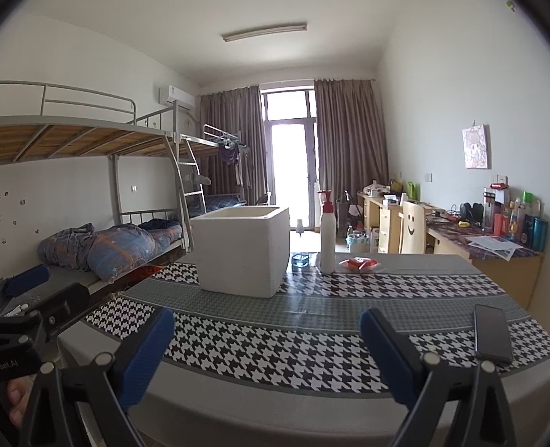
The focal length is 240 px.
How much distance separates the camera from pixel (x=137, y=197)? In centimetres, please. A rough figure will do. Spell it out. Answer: two hundred sixty-four centimetres
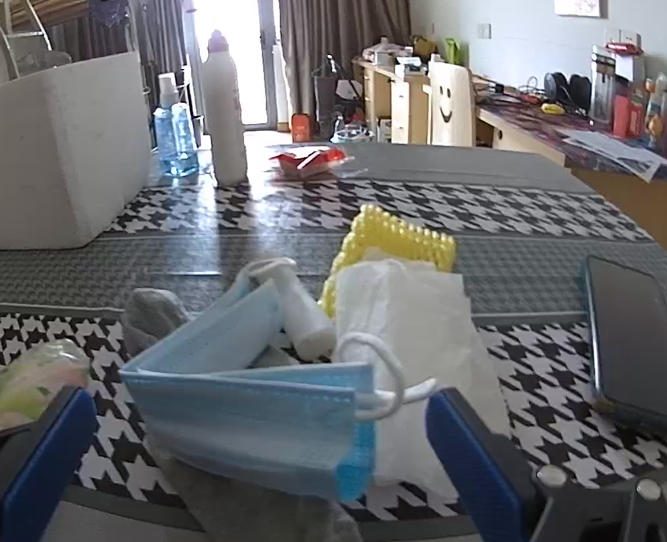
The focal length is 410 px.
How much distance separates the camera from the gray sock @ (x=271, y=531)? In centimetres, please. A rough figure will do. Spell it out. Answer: twelve centimetres
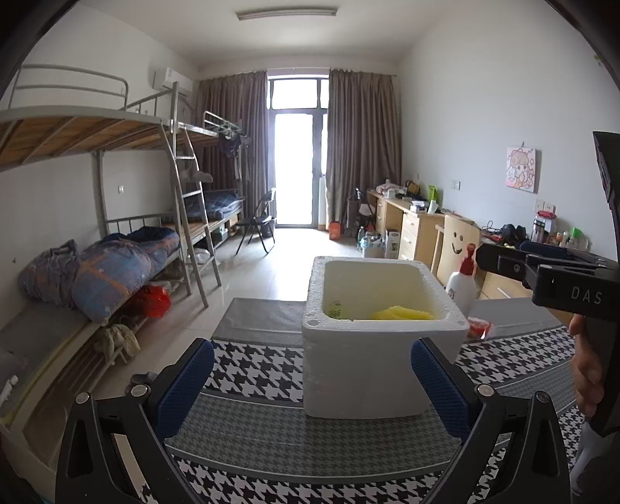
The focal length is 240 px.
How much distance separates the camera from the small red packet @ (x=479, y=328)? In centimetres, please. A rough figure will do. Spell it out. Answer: thirty-nine centimetres
